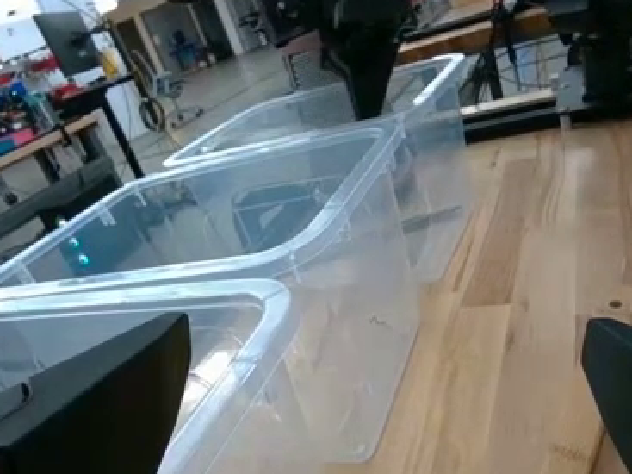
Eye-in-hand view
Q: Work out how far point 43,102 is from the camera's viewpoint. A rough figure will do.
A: 3.45 meters
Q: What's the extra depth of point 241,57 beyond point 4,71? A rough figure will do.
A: 1.05 meters
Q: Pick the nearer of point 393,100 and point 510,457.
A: point 510,457
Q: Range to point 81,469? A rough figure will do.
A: 0.07 meters
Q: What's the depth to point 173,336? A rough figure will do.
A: 0.10 meters
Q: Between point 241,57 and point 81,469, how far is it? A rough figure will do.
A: 5.40 meters
